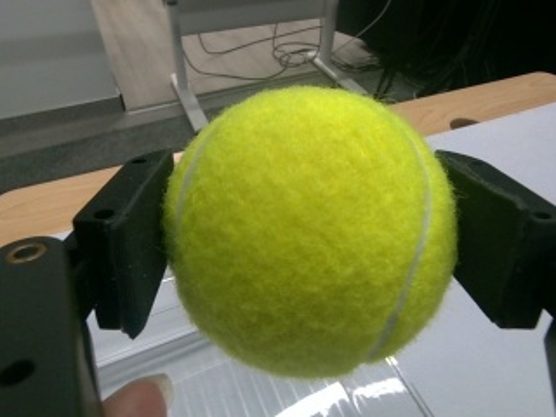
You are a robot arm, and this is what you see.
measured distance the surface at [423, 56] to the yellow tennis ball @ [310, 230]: 2028 millimeters
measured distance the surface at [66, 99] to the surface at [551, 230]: 1986 millimeters
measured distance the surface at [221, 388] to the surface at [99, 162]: 1495 millimeters
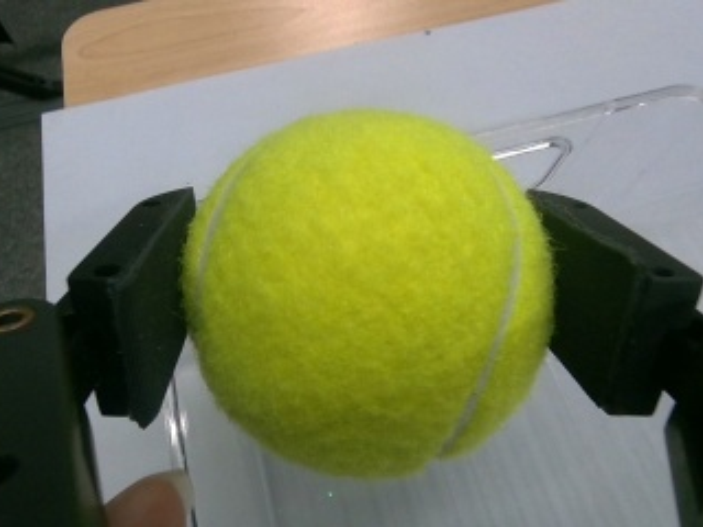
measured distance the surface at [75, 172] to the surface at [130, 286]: 184 millimeters
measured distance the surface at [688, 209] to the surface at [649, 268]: 161 millimeters
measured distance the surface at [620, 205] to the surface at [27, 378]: 217 millimeters
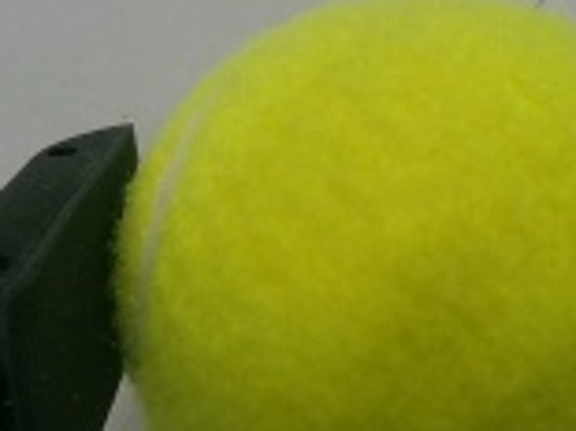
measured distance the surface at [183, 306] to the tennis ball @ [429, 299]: 21 millimeters
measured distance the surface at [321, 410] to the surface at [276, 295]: 9 millimeters
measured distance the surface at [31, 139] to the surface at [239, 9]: 40 millimeters
